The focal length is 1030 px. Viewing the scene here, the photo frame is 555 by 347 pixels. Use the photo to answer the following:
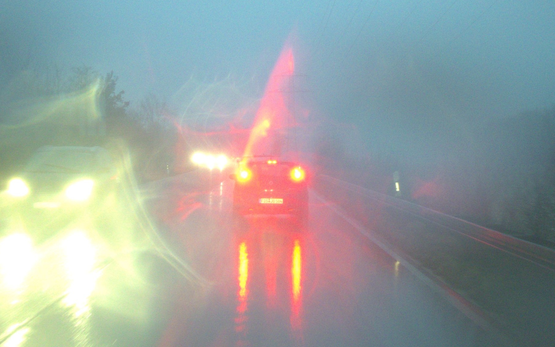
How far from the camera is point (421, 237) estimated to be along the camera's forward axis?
18.7 meters

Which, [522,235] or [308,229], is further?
[308,229]

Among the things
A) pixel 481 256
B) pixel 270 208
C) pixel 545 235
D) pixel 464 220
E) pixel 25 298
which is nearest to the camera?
pixel 25 298

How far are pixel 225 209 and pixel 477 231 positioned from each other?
8201 millimetres

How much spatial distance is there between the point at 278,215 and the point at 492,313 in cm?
1174

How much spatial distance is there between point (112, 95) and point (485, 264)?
33.9 meters

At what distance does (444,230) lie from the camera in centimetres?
1852

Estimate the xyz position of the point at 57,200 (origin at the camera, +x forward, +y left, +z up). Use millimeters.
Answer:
(22670, 4840, -599)

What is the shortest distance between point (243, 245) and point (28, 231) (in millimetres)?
4847

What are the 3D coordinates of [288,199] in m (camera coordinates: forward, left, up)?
(21.58, -0.23, -0.54)

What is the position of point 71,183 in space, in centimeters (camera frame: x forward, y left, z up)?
(2271, 454, -21)

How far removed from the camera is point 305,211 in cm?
2170

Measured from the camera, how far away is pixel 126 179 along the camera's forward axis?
2302 centimetres

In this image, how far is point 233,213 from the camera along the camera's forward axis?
21603 millimetres

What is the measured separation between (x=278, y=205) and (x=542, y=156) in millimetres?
9940

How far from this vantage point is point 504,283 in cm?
1164

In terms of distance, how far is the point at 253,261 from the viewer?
21.5m

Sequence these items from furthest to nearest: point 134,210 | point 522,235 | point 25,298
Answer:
point 134,210 → point 522,235 → point 25,298

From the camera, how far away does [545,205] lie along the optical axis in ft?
40.3

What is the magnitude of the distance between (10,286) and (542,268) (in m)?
6.18

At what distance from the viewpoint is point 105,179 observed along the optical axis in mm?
23222

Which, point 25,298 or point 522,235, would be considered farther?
point 522,235

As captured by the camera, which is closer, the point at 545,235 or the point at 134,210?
the point at 545,235
